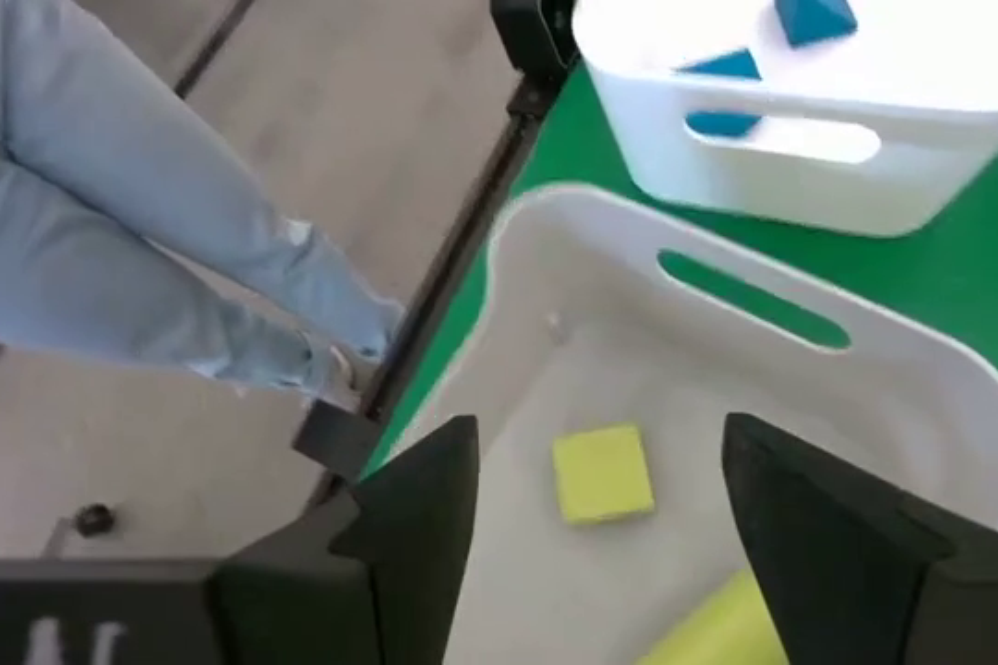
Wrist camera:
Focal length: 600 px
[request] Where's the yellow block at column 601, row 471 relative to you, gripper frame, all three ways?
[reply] right: 1.0 centimeters, down: 6.1 centimeters and forward: 8.1 centimeters
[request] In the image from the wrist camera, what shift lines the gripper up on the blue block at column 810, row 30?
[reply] right: 10.5 centimeters and up: 8.9 centimeters
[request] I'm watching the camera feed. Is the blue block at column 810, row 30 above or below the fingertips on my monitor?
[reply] above
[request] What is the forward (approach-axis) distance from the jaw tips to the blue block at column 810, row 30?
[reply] approximately 18.8 centimeters
